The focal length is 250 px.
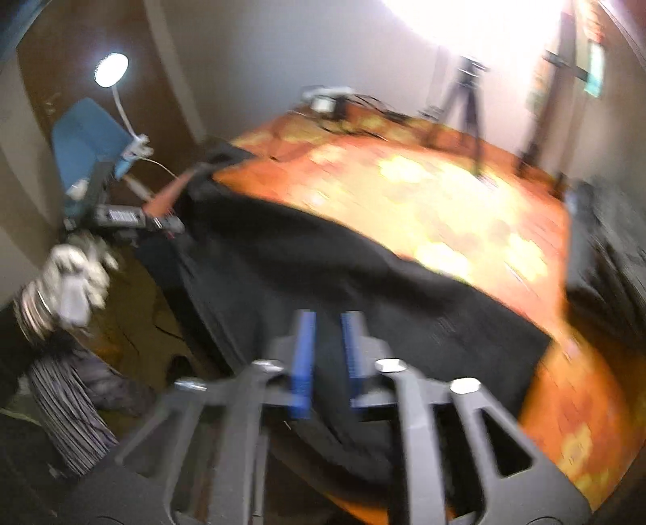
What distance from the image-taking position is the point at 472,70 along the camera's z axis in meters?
0.248

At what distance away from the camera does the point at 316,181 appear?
0.396 meters

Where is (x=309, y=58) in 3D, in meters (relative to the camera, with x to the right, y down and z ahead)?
(-0.040, -0.560, 0.553)

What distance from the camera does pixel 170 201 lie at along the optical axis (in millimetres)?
470

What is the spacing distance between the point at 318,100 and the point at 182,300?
560 mm

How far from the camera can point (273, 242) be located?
0.938ft

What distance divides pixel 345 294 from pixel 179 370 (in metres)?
0.599

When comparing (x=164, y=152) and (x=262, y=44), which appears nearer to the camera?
(x=262, y=44)

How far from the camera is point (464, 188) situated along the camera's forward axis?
13.36 inches

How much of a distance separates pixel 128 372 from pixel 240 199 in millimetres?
836

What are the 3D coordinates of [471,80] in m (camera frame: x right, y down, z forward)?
(0.227, -0.264, 0.261)

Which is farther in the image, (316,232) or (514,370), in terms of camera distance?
(316,232)

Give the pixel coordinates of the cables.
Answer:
(393, 116)

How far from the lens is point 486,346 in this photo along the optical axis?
0.189 metres

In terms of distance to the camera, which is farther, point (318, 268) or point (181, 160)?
point (181, 160)

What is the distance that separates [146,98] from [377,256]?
67.15 inches

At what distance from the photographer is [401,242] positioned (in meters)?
0.296

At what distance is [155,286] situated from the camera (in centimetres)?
80.7
